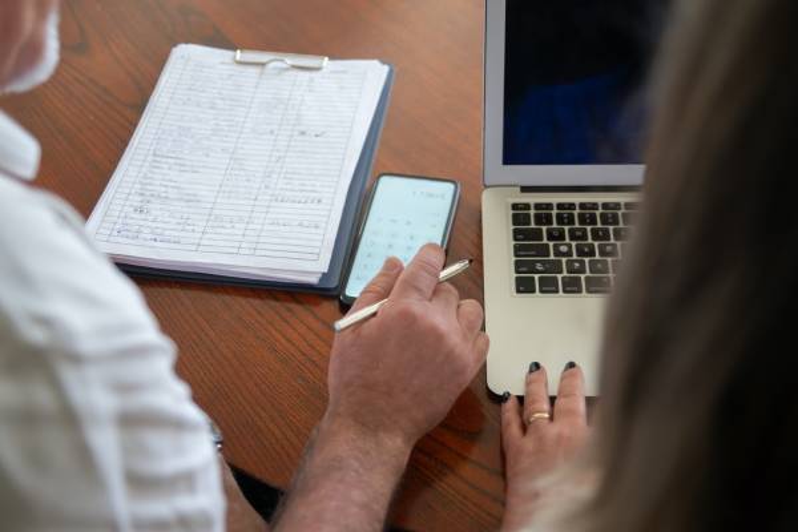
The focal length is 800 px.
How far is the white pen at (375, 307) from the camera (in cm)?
68.5
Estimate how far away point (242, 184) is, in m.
0.761
